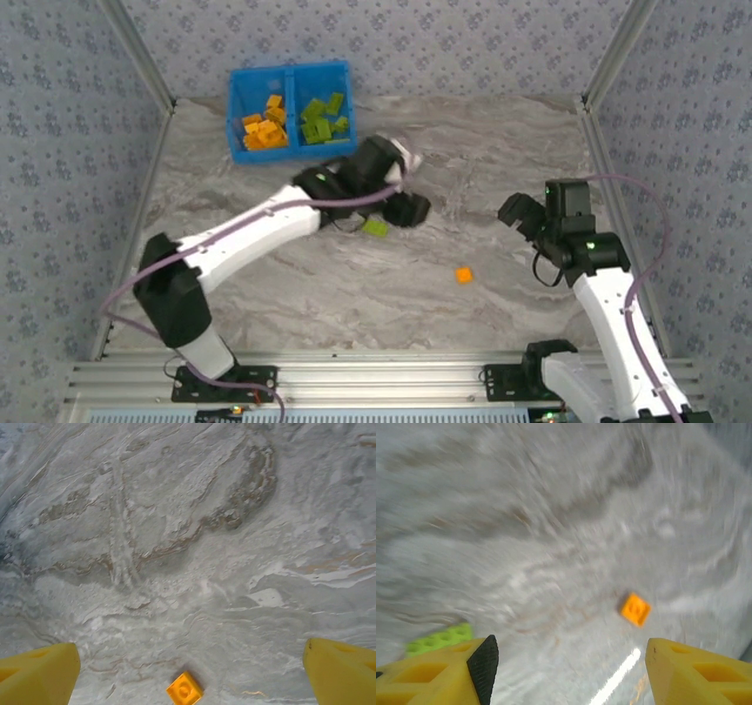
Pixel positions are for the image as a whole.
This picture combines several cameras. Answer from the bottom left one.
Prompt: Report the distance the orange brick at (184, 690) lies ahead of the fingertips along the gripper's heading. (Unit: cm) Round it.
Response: About 10 centimetres.

